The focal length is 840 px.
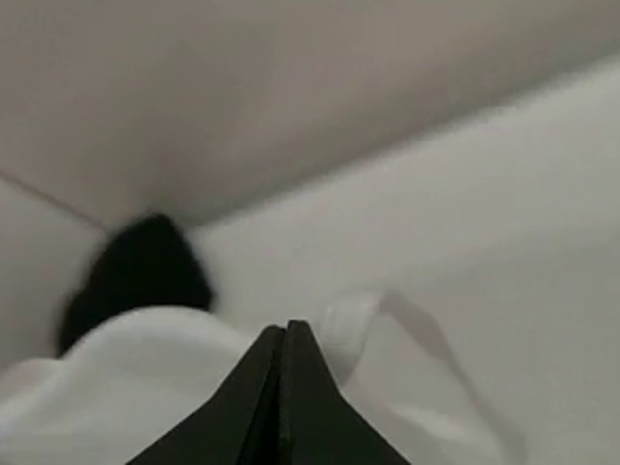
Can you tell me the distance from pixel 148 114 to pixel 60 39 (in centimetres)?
10.7

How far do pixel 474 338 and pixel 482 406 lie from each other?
0.202 ft

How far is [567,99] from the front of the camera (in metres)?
0.612

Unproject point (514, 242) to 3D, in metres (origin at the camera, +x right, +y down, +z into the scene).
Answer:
(0.143, 0.007, 0.585)

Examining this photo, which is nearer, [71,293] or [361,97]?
[361,97]

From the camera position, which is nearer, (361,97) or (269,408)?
(269,408)

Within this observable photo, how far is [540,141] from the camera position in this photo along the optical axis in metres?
0.612

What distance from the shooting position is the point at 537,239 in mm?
570

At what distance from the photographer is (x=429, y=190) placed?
0.679 m

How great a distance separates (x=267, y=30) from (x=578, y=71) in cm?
23.2

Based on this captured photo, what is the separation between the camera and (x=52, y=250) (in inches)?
38.39

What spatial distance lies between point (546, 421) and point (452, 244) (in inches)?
6.70

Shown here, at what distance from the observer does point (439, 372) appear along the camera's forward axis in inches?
22.72

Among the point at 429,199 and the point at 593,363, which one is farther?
the point at 429,199

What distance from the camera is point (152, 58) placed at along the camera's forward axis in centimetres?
69.2

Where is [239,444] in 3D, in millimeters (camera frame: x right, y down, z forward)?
(-8, 23, 92)

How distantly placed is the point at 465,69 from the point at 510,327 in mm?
201

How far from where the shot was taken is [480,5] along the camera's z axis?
569 mm

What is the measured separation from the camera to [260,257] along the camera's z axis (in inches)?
32.29

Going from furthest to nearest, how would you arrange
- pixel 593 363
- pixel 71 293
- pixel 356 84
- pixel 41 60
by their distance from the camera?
pixel 71 293 → pixel 41 60 → pixel 356 84 → pixel 593 363

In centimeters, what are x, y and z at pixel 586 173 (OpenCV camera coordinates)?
(18.7, -4.0, 56.5)

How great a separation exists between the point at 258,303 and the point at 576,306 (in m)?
0.340

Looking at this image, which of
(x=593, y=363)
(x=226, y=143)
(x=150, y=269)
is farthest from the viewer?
(x=150, y=269)
